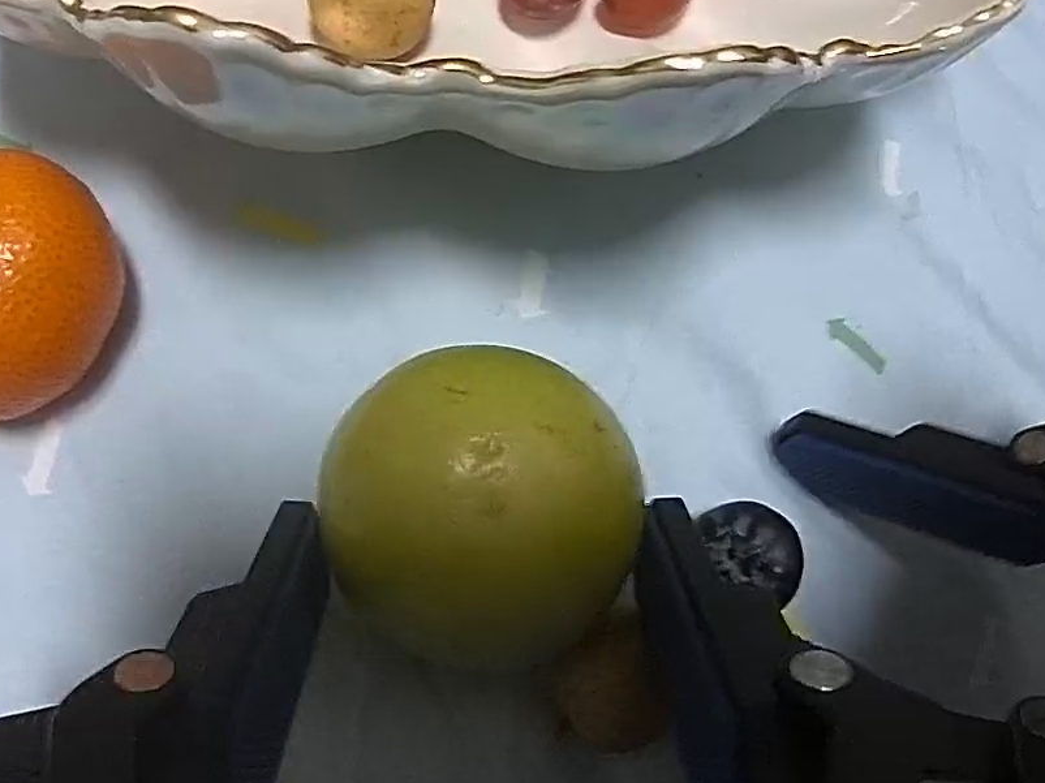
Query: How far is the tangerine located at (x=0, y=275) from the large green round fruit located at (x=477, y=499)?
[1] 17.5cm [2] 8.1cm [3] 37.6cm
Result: 2
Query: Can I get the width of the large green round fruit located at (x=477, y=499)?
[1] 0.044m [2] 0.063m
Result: 1
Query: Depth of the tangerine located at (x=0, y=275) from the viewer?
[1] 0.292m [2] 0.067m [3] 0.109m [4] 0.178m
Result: 3
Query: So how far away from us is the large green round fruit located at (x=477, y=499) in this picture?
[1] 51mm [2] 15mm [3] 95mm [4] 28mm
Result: 3
